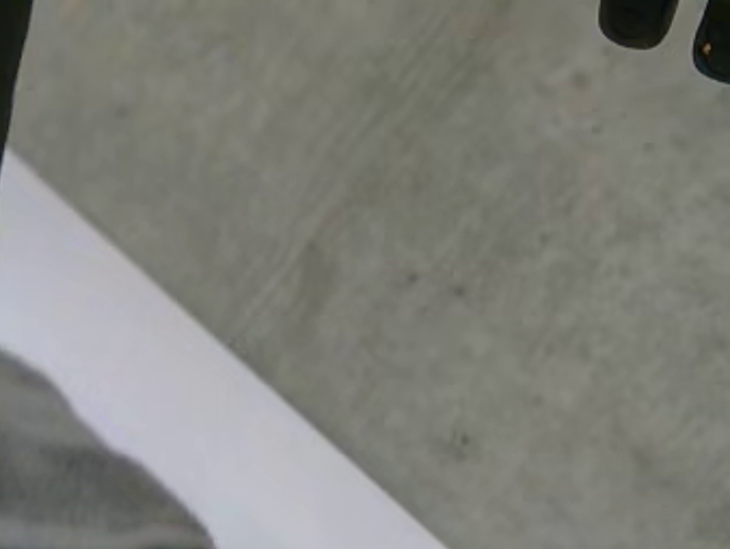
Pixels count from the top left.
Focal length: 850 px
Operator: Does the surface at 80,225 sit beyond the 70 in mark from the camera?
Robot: no
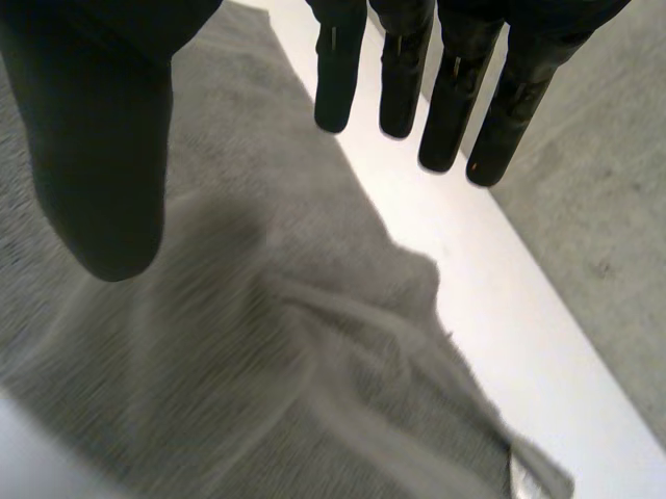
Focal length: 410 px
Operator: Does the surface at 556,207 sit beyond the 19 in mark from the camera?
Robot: yes
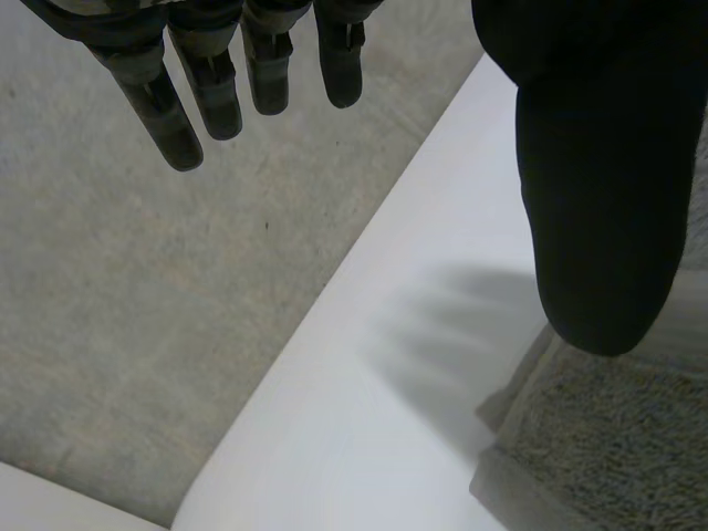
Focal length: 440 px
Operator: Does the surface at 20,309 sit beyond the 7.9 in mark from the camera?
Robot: yes
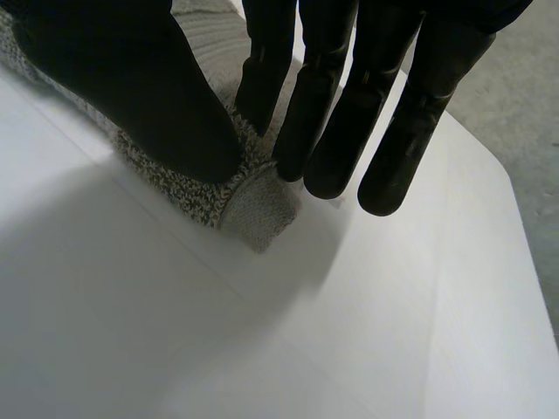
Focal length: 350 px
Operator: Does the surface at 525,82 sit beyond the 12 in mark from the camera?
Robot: yes
